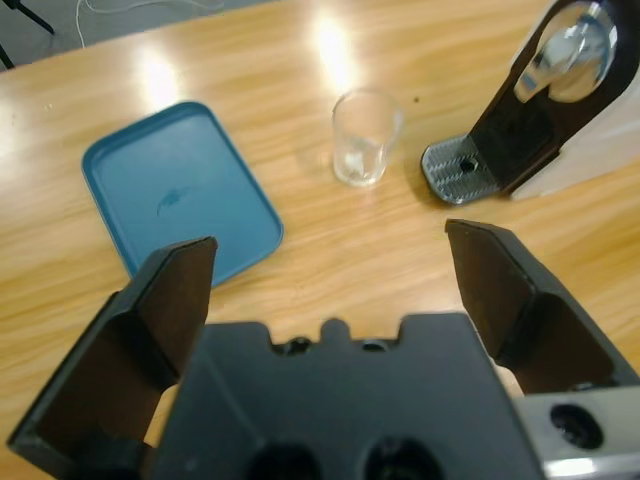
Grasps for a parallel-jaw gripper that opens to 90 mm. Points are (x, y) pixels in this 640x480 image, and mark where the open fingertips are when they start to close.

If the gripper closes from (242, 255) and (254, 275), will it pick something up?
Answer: Yes

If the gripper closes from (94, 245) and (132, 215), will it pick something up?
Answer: Yes

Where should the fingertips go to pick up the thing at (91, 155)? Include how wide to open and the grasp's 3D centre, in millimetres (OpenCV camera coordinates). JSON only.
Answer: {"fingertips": [[126, 121], [143, 141]], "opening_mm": 40, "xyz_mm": [-243, -163, 375]}

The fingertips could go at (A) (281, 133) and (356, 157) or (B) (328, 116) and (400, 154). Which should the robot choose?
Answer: B

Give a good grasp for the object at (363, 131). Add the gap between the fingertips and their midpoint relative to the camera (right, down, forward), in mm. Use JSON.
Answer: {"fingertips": [[323, 127], [405, 144]], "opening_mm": 90, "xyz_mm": [40, -133, 319]}

